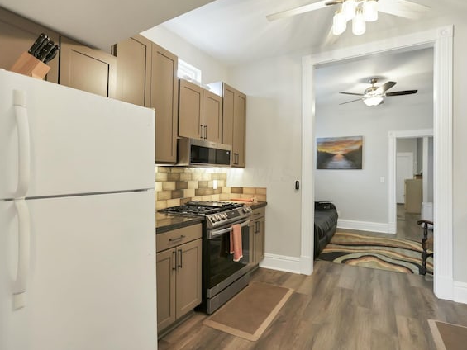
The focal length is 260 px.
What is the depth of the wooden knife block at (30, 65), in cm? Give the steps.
Edge pixels: (16, 61), (44, 78)
Real size ≈ 15.5 cm
Size in pixels = √((44 - 16)² + (78 - 61)²) = 33 px
Depth = focal length · real size / size in pixels = 260 · 15.5 / 33 = 122.1 cm
